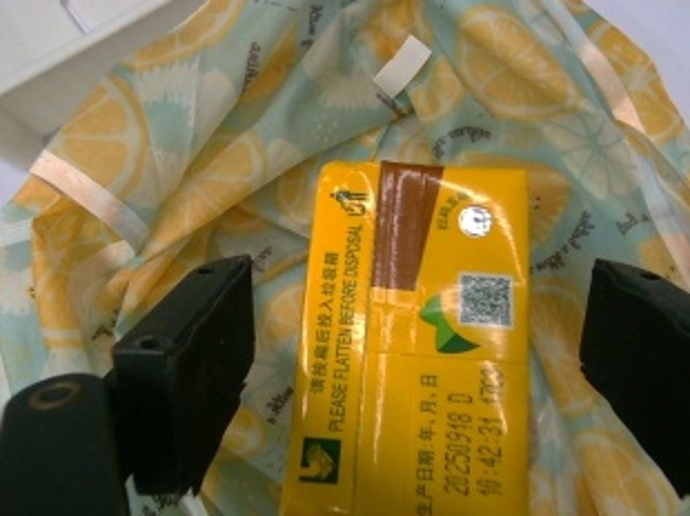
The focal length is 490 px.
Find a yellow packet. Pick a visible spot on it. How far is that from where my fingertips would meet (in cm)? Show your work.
Where the fingertips would meet: at (409, 277), depth ≈ 11.2 cm
Yellow packet: at (408, 439), depth ≈ 7.9 cm
Forward = object depth − fingertip depth = 7.9 − 11.2 = -3.3 cm
Right of the fingertips ≈ -0.3 cm
Down from the fingertips ≈ 2.4 cm
Total distance = √(forward² + right² + down²) = √((-3.3)² + (-0.3)² + 2.4²) = 4.1 cm
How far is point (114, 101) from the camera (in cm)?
13.5
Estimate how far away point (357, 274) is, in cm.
8.6
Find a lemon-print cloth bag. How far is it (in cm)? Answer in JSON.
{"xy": [170, 185], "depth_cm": 14.2}
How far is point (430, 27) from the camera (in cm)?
17.5
